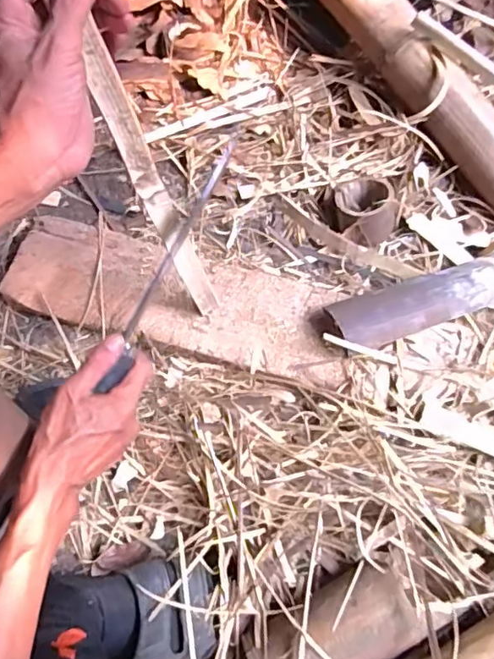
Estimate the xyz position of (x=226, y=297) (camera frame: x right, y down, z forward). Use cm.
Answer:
(-2.8, -3.9, 66.3)

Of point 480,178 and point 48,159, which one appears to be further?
point 480,178

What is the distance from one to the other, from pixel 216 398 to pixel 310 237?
255 mm

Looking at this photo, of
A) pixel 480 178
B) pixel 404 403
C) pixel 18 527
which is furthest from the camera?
pixel 480 178

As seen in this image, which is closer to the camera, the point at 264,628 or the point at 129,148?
the point at 129,148

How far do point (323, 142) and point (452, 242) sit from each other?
220 mm

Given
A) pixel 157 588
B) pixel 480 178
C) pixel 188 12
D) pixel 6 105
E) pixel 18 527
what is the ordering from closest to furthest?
pixel 6 105
pixel 18 527
pixel 157 588
pixel 480 178
pixel 188 12

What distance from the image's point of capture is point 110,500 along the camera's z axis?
63.0cm

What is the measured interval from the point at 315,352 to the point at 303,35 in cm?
50.9

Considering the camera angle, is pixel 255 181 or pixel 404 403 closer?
pixel 404 403

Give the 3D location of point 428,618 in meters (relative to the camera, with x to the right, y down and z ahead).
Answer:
(0.169, 0.274, 0.548)

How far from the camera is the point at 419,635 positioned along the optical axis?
0.55 metres

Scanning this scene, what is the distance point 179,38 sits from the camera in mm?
865

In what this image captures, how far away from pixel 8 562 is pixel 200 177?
0.55 m

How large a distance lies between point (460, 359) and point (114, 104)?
0.46m

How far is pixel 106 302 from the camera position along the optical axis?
0.66 meters

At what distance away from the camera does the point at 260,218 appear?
74.8 centimetres

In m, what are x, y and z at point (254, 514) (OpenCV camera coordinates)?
(0.005, 0.197, 0.594)

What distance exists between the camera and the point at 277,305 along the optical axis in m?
0.66

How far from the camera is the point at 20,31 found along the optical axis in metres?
0.31

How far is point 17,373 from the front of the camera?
25.57 inches

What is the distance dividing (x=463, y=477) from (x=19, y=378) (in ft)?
1.67

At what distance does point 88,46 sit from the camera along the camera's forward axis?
0.34m
